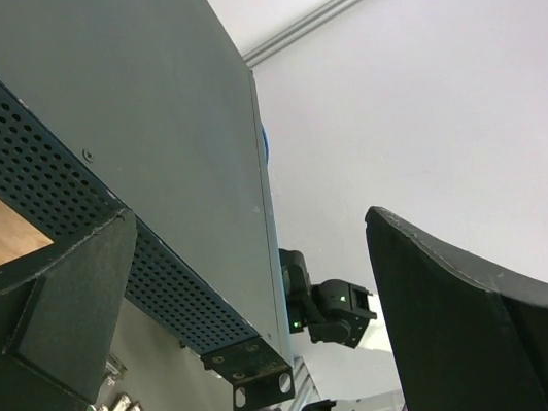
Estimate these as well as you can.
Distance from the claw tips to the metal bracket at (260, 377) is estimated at 16 cm.
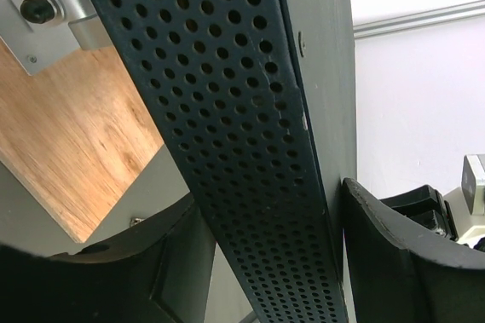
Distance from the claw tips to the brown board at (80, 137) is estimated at 31 cm.
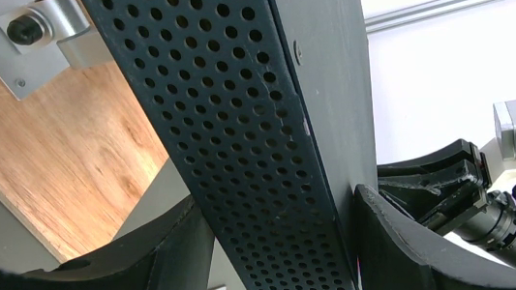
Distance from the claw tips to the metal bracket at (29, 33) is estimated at 29 cm.
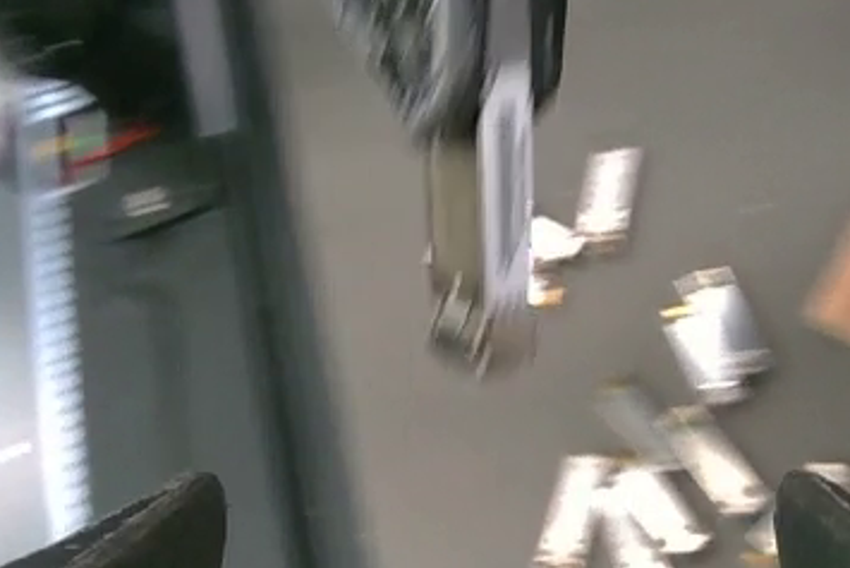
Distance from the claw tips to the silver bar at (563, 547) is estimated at 28 cm.
